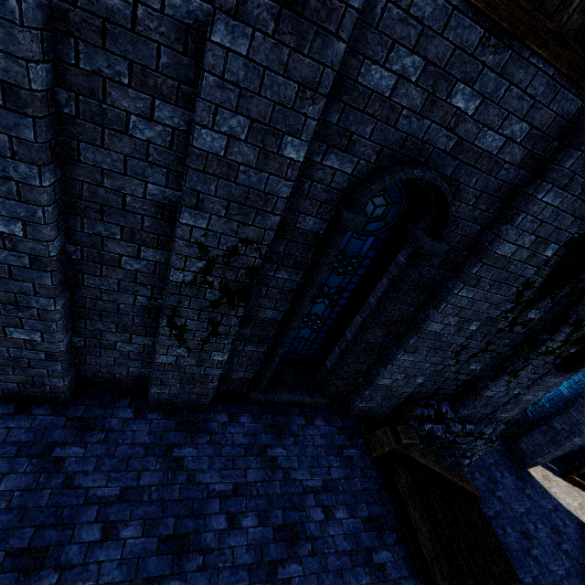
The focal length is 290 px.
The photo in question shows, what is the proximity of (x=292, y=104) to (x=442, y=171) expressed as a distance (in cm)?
194

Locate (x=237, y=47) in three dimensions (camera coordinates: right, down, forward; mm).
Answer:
(-410, -1819, 2168)

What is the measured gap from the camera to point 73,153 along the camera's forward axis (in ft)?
8.75

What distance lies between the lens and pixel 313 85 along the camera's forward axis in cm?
239

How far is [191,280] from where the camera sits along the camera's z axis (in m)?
3.39

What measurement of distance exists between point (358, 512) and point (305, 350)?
8.97 ft

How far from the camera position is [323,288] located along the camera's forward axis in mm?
4754

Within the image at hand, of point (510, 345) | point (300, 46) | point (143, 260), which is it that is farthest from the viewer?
point (510, 345)

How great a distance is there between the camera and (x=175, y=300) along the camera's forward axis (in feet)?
11.6

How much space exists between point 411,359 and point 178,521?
4.23 meters

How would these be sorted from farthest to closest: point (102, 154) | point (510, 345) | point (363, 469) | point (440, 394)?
1. point (440, 394)
2. point (510, 345)
3. point (363, 469)
4. point (102, 154)

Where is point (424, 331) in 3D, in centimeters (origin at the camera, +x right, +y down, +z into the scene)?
(212, 62, 470)

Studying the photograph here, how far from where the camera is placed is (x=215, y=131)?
8.15ft

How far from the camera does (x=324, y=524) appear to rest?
4426 millimetres

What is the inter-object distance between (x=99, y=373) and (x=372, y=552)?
4.95 m

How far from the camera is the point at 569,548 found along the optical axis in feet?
30.0

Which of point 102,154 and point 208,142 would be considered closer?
point 208,142

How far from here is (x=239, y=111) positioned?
7.95 feet

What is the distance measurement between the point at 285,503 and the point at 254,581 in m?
0.97

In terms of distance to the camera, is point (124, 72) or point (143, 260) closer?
point (124, 72)

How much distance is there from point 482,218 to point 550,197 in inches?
27.5

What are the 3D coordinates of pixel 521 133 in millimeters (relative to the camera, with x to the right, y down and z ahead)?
(2517, -1743, 3215)

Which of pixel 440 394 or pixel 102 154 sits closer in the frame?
pixel 102 154
